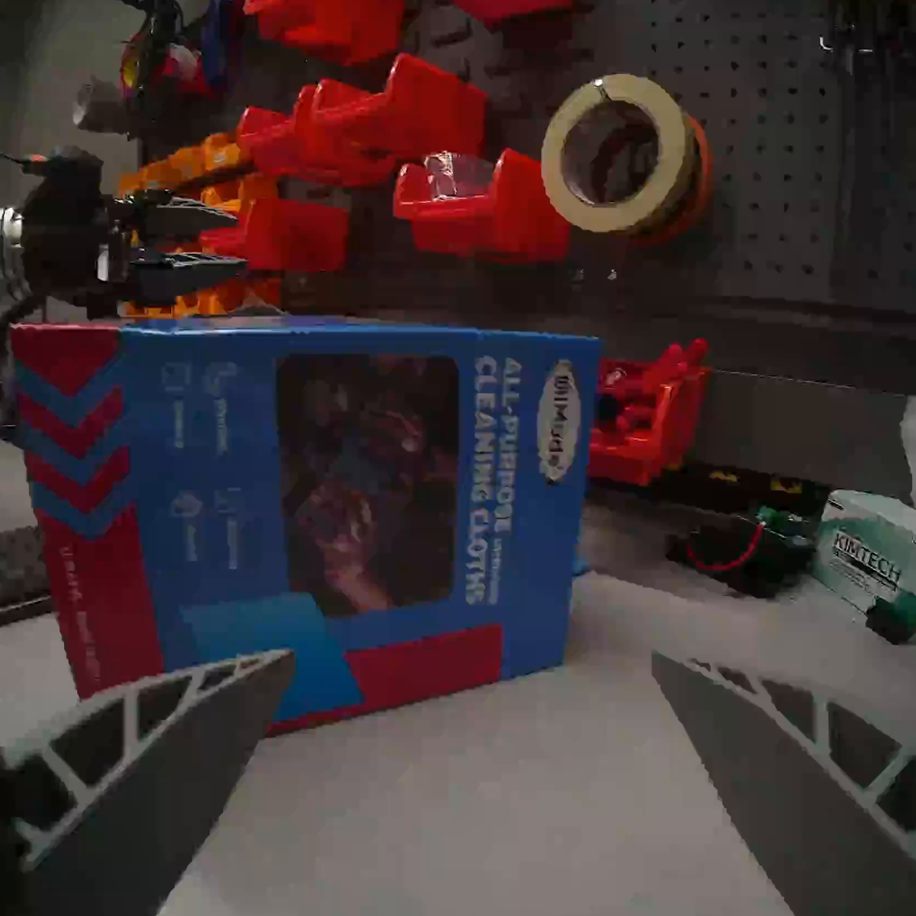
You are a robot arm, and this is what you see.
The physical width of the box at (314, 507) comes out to 23.3 cm.
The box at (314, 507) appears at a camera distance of 21.3 cm.
